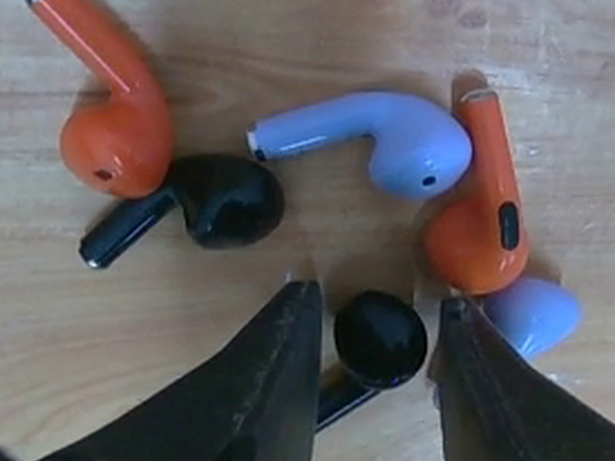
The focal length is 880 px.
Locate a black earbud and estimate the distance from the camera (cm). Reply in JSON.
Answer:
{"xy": [211, 204], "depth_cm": 13.0}

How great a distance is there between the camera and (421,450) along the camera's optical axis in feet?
0.565

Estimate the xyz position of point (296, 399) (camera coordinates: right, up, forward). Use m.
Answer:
(-0.001, -0.022, 0.116)

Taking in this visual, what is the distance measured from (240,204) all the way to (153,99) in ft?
0.065

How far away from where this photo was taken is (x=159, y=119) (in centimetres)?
12.6

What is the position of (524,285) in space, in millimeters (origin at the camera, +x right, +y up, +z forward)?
(37, -9, 146)

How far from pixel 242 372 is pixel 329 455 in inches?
2.92

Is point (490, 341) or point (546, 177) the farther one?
point (546, 177)

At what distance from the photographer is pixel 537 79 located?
13.2cm

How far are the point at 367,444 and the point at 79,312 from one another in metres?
0.060

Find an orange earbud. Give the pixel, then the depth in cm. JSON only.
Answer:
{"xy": [108, 108], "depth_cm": 12.4}

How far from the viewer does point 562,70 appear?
0.432 ft

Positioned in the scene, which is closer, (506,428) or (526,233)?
(506,428)

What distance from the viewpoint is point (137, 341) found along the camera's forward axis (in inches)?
6.09

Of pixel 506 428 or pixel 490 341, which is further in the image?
pixel 490 341

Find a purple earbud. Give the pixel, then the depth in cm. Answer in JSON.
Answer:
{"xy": [414, 137], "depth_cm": 12.6}

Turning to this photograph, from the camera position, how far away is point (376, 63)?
130mm

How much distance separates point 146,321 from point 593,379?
84 millimetres

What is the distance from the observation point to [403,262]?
5.85 inches

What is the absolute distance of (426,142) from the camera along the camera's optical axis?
0.125 m
